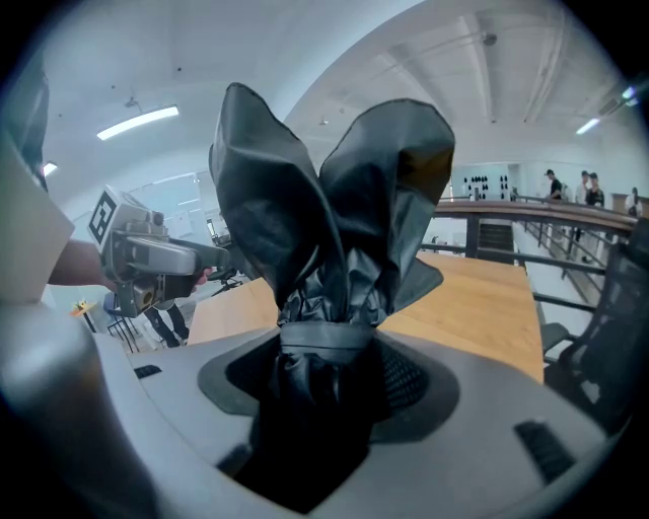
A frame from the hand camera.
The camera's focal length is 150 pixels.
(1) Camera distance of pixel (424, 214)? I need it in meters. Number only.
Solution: 0.094
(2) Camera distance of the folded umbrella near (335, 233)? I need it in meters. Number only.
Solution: 0.085
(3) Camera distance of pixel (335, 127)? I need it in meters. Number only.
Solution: 3.294
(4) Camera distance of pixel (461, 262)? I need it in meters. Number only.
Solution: 0.507
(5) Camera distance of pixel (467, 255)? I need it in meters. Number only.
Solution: 0.571
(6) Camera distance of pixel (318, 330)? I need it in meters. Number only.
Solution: 0.083
